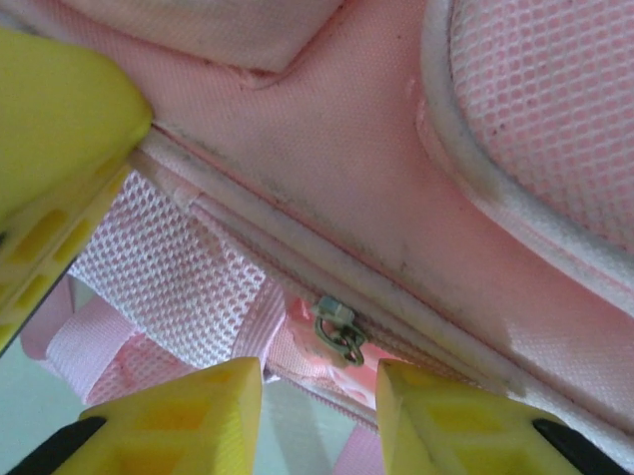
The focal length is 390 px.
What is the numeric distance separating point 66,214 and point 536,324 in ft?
0.29

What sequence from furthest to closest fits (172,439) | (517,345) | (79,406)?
(79,406) > (517,345) > (172,439)

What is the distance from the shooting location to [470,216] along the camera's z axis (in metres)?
0.08

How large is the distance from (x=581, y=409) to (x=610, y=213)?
0.04m

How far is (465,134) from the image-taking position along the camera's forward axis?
3.00 inches

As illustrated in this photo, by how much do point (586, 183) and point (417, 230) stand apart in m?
0.03

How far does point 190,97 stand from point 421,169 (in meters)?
0.05

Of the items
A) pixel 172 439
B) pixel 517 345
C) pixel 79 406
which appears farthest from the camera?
pixel 79 406

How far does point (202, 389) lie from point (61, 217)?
3.9 centimetres

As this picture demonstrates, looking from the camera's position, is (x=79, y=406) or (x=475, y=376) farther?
(x=79, y=406)

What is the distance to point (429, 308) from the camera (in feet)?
0.27

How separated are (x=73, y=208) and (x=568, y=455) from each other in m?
0.08

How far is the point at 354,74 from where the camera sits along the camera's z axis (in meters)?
0.09

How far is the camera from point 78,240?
0.08m

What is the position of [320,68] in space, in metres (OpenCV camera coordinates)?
(0.001, -0.038, 0.088)

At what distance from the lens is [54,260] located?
0.07 metres

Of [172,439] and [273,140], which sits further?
[273,140]

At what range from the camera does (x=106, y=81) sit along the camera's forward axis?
70 millimetres

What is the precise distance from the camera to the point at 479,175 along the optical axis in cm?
7.5

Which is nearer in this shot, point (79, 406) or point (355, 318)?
point (355, 318)

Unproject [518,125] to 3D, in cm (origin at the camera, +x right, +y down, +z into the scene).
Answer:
(3.8, -2.1, 7.4)

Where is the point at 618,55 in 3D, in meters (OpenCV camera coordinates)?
(0.055, -0.033, 0.071)

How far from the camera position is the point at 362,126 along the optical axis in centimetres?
8.7
